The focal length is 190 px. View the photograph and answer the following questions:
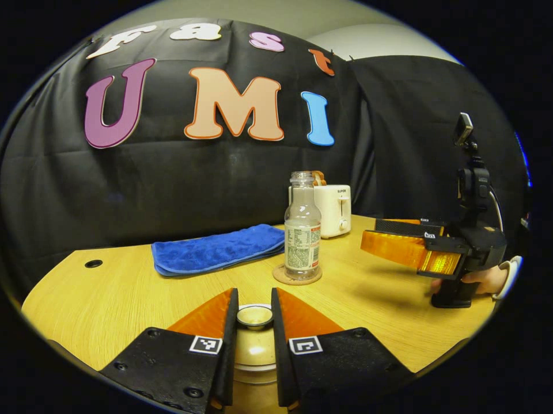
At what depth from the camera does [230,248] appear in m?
0.381

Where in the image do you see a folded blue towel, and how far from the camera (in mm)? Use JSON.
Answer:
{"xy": [219, 251], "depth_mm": 367}

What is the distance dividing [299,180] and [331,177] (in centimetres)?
49.6

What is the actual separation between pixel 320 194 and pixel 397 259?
34.2 cm

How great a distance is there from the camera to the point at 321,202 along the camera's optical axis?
1.605 ft

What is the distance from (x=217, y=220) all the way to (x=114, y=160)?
0.380 metres

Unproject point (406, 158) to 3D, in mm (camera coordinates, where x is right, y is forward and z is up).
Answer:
(634, 696, 263)

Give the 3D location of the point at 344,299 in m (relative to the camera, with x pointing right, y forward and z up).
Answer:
(0.100, 0.219, -0.147)

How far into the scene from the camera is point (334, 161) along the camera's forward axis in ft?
2.405

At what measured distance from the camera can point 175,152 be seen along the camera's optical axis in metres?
0.437

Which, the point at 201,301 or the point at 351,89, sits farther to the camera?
the point at 351,89

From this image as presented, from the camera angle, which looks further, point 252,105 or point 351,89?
point 351,89

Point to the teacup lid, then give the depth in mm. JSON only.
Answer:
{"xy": [254, 316], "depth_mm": 102}

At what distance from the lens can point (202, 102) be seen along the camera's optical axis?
1.427 feet

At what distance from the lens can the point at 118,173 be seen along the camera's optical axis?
0.361 m

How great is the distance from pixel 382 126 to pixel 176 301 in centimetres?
113.3

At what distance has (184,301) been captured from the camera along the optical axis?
0.210 meters

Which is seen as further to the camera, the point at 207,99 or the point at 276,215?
the point at 276,215

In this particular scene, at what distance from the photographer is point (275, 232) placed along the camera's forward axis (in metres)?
0.501
